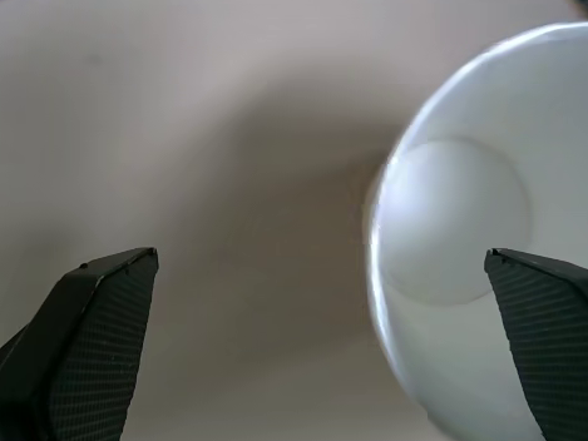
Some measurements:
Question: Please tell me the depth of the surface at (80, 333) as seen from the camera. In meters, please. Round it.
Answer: 0.06 m

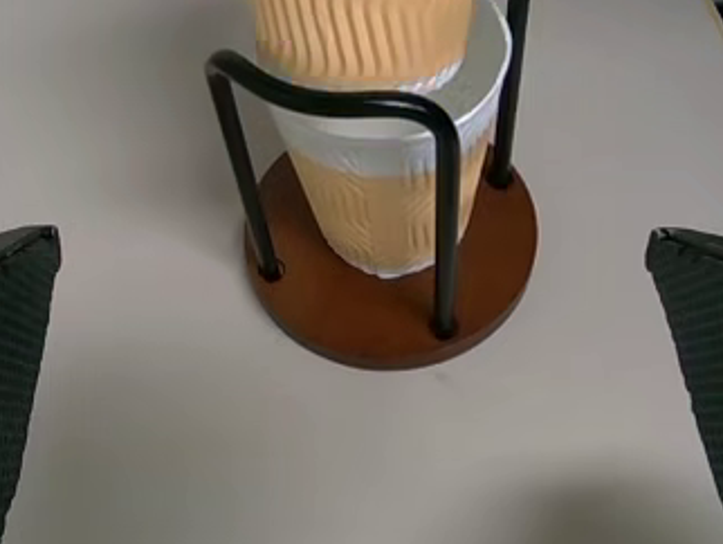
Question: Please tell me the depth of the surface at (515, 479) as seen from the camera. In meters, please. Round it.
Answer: 0.28 m

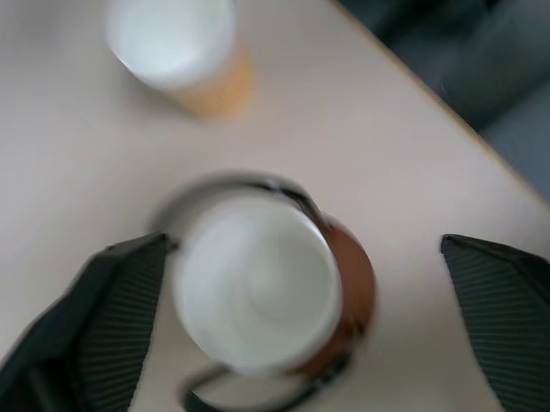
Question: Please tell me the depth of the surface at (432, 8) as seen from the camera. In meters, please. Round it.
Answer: 0.90 m

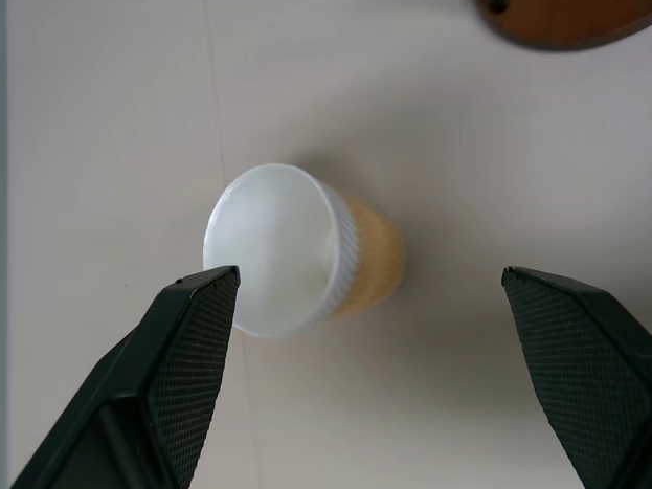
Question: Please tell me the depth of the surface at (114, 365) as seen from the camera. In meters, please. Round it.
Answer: 0.06 m

